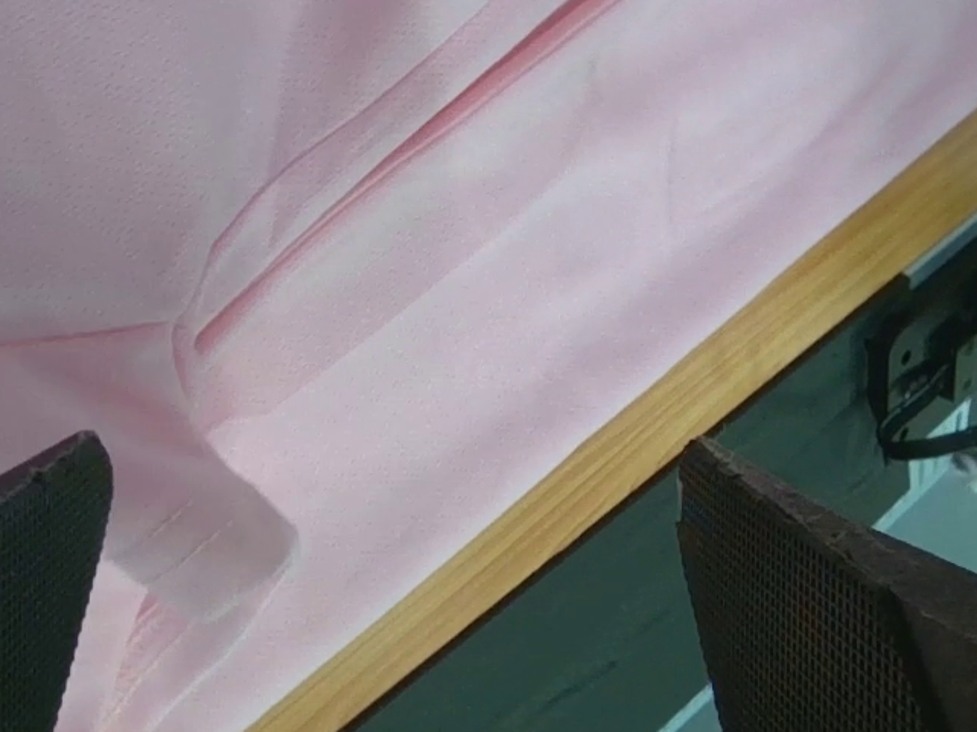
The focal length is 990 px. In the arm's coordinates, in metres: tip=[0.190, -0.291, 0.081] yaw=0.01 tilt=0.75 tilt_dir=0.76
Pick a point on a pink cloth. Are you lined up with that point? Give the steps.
Pink cloth: at (242, 122)
Where the gripper would land if lowered vertically: (196, 314)
Gap right in the picture: about 0.011 m
Gap up in the picture: about 0.038 m
Picture right, in the arm's axes = (cos(yaw), sin(yaw)) = (cos(0.01), sin(0.01)) = (1.000, 0.010)
Picture up, in the arm's axes = (-sin(yaw), cos(yaw)) = (-0.010, 1.000)
Move = gap right * picture right + gap up * picture up = 0.011 * (1.000, 0.010) + 0.038 * (-0.010, 1.000) = (0.011, 0.038) m
Goal = tip + move = (0.190, -0.291) + (0.011, 0.038) = (0.201, -0.253) m
Length of the move = sqrt(0.011^2 + 0.038^2) = 0.040 m
Lined up (within 0.02 m)? 0.040 >= 0.02, so no
